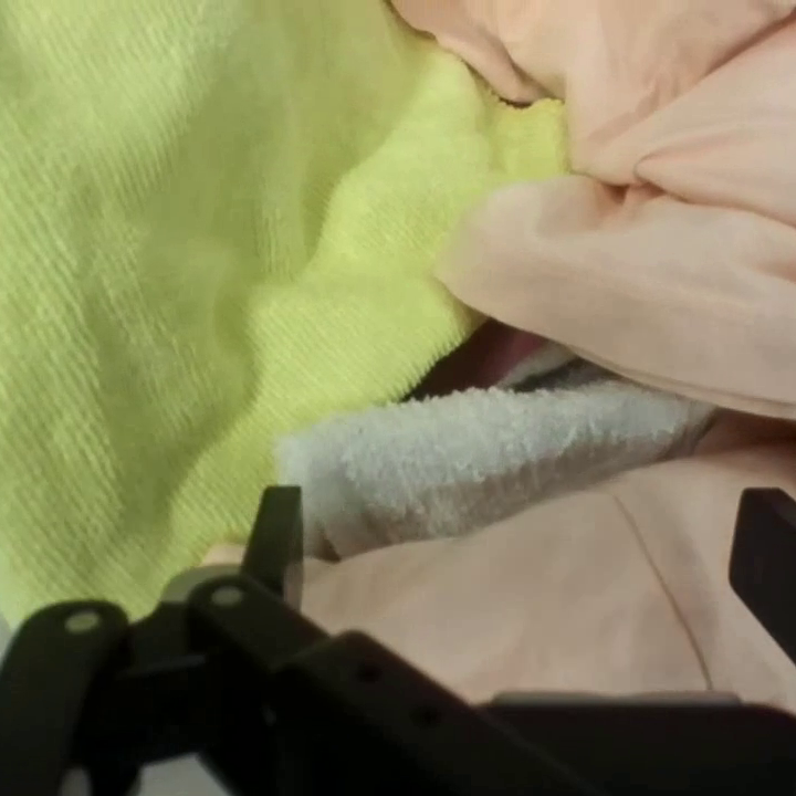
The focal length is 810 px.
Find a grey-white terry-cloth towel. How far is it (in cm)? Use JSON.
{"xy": [426, 468], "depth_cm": 17.1}
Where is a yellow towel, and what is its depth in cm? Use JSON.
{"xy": [175, 175], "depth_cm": 14.7}
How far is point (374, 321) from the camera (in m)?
0.181
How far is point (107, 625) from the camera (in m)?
0.107
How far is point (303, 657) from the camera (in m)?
0.094
